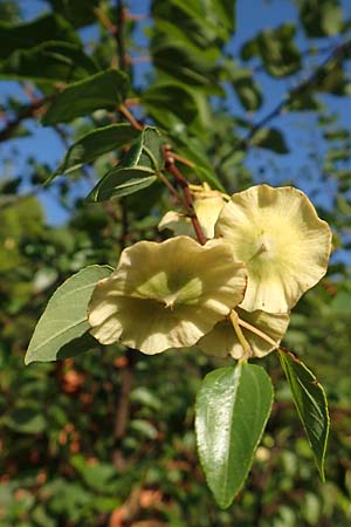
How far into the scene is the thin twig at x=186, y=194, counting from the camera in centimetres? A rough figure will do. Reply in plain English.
Looks like 16 cm.
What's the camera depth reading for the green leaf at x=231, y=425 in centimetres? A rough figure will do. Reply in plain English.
14 cm.
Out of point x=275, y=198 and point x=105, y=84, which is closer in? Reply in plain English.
The nearer one is point x=275, y=198.
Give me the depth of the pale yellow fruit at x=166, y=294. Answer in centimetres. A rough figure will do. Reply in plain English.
It's roughly 15 cm from the lens.
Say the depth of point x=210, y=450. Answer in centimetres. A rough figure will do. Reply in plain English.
About 14 cm.
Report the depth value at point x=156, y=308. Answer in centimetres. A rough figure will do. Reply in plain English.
Point x=156, y=308 sits about 15 cm away.
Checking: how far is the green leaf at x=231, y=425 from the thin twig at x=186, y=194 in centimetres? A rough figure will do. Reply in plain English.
approx 4 cm
